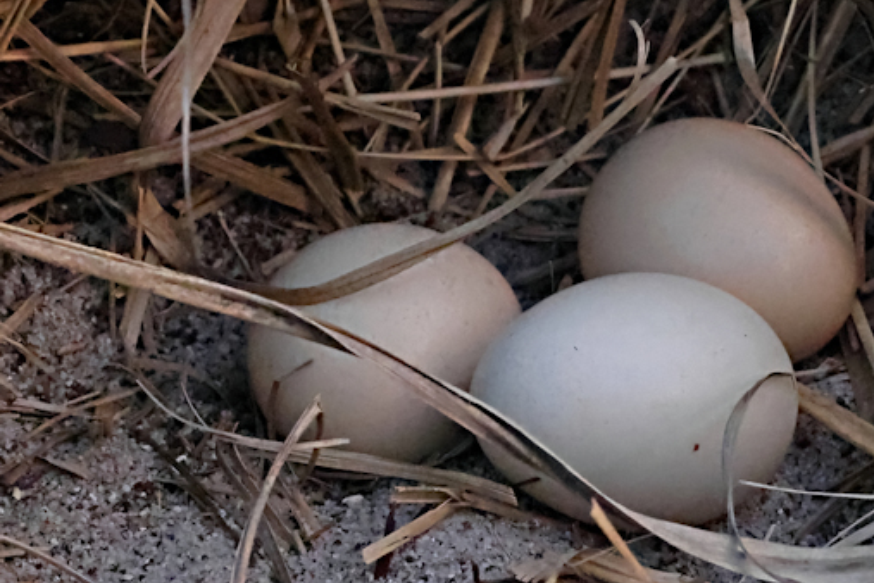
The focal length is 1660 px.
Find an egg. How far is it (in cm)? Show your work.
Position in the image: (643, 392)
Opposite edges: (474, 378), (795, 409)
Apparent size = √((795 - 474)² + (409 - 378)²) = 322 px
Physical size ≈ 5.4 cm
Depth = focal length × physical size / apparent size = 1660 × 5.4 / 322 = 27.8 cm
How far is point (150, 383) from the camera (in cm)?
30.2
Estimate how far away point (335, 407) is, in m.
0.290
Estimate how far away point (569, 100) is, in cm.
34.1
